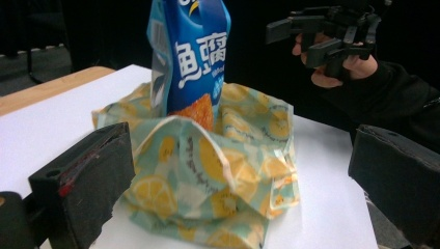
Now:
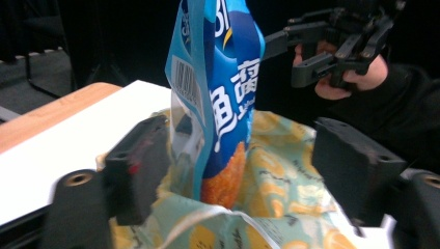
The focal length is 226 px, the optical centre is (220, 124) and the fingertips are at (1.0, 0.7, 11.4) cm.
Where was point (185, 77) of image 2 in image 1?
[159, 34]
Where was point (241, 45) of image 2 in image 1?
[208, 18]
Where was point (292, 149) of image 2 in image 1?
[261, 119]
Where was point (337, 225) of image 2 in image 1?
[278, 156]
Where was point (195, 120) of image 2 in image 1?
[165, 63]
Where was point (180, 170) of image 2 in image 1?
[155, 114]
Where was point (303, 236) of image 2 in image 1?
[242, 150]
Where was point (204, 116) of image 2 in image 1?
[170, 59]
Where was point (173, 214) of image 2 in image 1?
[146, 130]
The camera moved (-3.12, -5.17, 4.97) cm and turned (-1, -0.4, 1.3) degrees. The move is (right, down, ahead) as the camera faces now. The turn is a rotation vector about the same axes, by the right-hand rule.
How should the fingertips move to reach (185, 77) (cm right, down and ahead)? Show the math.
Match in image 1: (159, 34)
Lens distortion: small
With the camera's turn undone = (159, 34) rotated by (1, 0.4, -1.3) degrees = (158, 31)
Parallax in y = 31 − 77 = -46 px
Pixels from centre = 31 − 124 = -93 px
Depth = (focal length × move down − pixels from centre × move ahead) ÷ parallax = (226 × (-5.17) − (-93) × 4.97) ÷ (-46) = (-1168.42 − (-462.21)) ÷ (-46) = -706.21 ÷ (-46) = 15.4 cm
Right of the camera = (x − centre x) × depth ÷ focal length = (185 − 220) × 15.4 ÷ 226 = -2.4 cm
Down from the camera = (y − centre y) × depth ÷ focal length = (77 − 124) × 15.4 ÷ 226 = -3.2 cm
From the fingertips = (right, down, depth) − fingertips = (-2.4, -3.2, 15.4) − (1.0, 0.7, 11.4) = (-3.4, -3.9, 4.0) cm
Between the fingers? no
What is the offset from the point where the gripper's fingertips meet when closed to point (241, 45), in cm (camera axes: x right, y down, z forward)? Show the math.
Match in image 1: (208, 18)
Lens distortion: small
With the camera's turn undone = (208, 18) rotated by (1, 0.4, -1.3) degrees = (207, 13)
Parallax in x = 207 − 241 = -34 px
Pixels from centre = 207 − 220 = -13 px
Depth = (focal length × move right − pixels from centre × move ahead) ÷ parallax = (226 × (-3.12) − (-13) × 4.97) ÷ (-34) = (-705.12 − (-64.61)) ÷ (-34) = -640.51 ÷ (-34) = 18.8 cm
Right of the camera = (x − centre x) × depth ÷ focal length = (241 − 220) × 18.8 ÷ 226 = 1.7 cm
Down from the camera = (y − centre y) × depth ÷ focal length = (45 − 124) × 18.8 ÷ 226 = -6.6 cm
From the fingertips = (right, down, depth) − fingertips = (1.7, -6.6, 18.8) − (1.0, 0.7, 11.4) = (0.7, -7.3, 7.4) cm
Between the fingers? no
